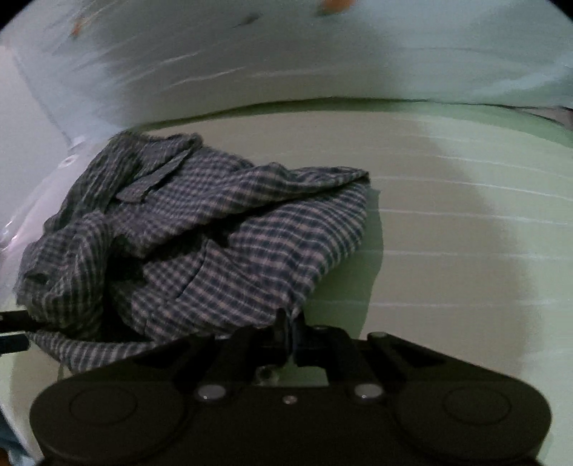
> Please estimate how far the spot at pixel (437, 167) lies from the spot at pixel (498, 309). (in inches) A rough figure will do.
7 inches
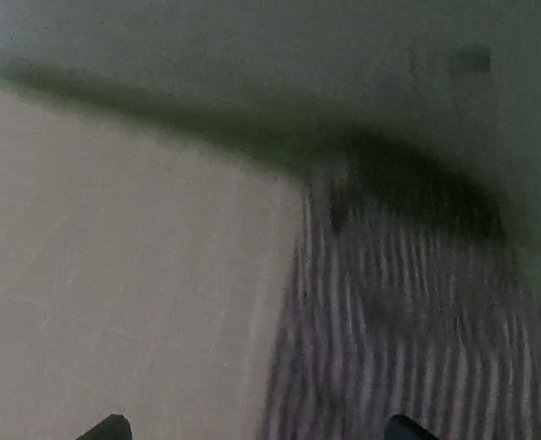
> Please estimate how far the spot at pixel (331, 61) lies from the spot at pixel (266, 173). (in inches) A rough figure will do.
4 inches
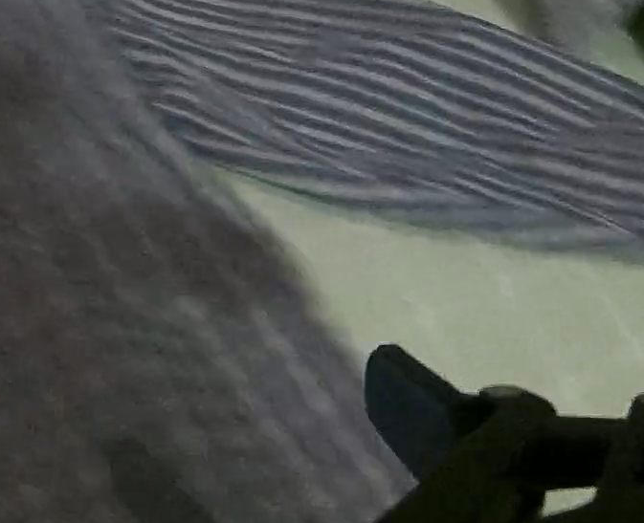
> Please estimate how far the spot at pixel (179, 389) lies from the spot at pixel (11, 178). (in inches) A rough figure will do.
4 inches
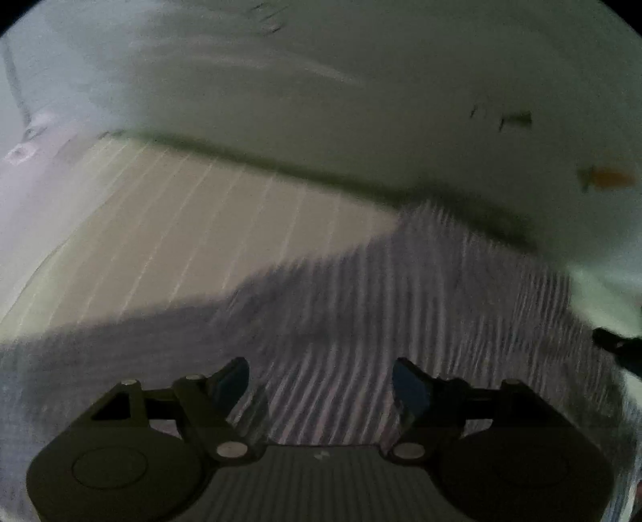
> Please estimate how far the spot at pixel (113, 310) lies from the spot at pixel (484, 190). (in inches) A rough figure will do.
15 inches
